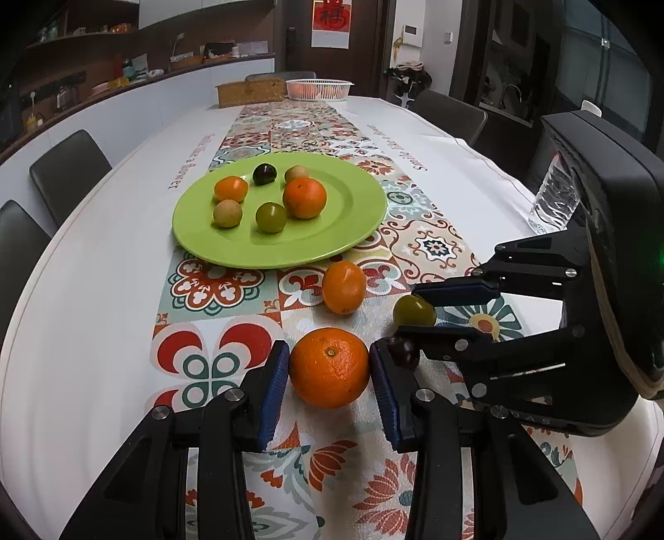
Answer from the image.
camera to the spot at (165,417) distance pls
It's 6.1cm away.
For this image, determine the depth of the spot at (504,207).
Estimated at 31.5cm.
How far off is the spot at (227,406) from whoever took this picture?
Its depth is about 7.0cm.
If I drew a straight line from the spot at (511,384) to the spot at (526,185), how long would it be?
Roughly 157.9cm in a straight line.
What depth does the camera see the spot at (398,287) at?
I'd estimate 19.4cm.
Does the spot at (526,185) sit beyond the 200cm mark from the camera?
No.
